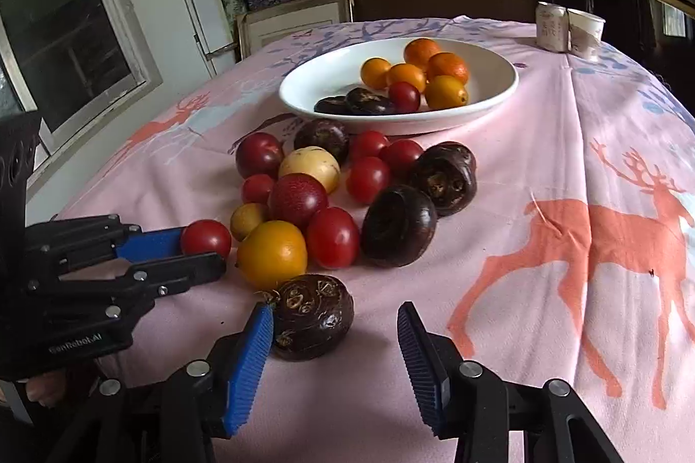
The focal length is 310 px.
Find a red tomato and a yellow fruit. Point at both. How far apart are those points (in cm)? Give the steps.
Red tomato: pixel (332, 234), depth: about 15.7 cm
Yellow fruit: pixel (273, 257), depth: about 14.9 cm
Offset across the image: about 3.1 cm
Depth offset = 15.7 - 14.9 = 0.8 cm
Total distance = sqrt(offset across the image^2 + depth offset^2) = sqrt(3.1^2 + 0.8^2) = 3.2 cm
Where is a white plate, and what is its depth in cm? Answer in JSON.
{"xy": [329, 74], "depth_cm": 36.7}
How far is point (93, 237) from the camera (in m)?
0.148
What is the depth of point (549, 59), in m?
0.352
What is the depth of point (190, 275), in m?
0.147
